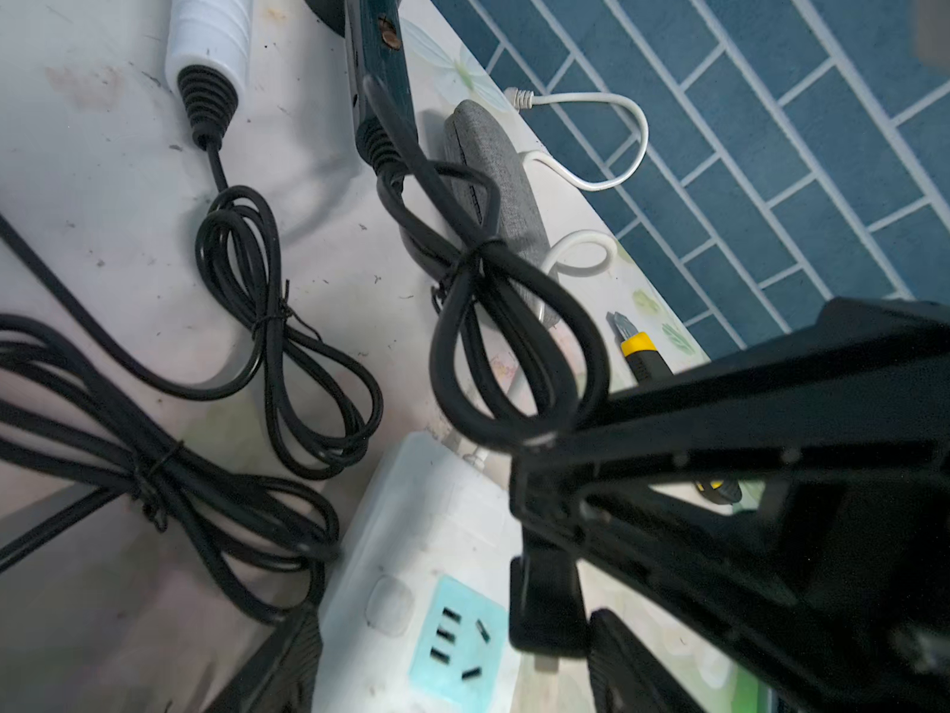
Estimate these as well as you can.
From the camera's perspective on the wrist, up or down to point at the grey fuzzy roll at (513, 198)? up
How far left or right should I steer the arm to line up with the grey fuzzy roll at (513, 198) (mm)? right by 37
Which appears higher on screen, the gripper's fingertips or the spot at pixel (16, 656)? the gripper's fingertips
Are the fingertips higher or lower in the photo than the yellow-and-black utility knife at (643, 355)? lower
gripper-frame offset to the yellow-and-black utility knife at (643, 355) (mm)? right by 153 / down by 36 / forward by 227
